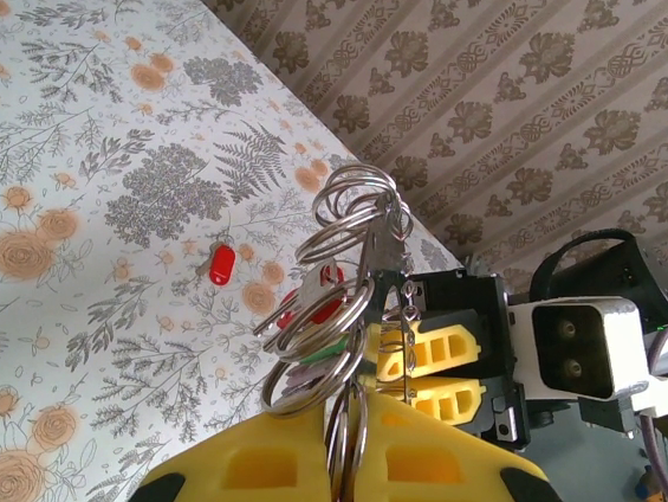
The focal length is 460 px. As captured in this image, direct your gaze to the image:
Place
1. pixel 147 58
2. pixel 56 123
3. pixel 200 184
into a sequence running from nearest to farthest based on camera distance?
pixel 56 123 < pixel 200 184 < pixel 147 58

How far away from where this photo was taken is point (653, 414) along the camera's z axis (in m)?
0.212

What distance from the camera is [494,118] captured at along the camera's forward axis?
694mm

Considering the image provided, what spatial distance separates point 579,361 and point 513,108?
557mm

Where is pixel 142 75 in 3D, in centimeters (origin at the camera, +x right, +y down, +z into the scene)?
(-23.4, -21.5, 55.9)

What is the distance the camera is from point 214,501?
0.194 feet

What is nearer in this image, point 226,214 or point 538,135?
point 226,214

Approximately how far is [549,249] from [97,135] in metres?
0.692

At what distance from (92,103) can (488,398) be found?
48.7cm

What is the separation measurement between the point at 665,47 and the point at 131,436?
0.731 meters

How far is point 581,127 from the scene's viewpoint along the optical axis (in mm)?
656

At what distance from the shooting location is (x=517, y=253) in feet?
2.642

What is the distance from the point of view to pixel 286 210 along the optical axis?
596mm

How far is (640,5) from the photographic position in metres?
0.556

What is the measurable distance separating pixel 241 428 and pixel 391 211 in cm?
6.0

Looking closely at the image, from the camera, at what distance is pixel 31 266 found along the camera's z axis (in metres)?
0.378

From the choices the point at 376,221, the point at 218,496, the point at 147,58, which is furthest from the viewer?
the point at 147,58

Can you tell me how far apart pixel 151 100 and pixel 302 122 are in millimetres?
236

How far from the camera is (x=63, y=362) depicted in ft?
1.176

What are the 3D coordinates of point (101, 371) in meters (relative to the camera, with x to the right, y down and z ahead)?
(-0.189, 0.097, 0.372)

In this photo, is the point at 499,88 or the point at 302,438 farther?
the point at 499,88

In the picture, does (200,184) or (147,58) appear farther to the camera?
(147,58)

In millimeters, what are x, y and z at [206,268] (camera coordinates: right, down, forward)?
(-133, 18, 481)
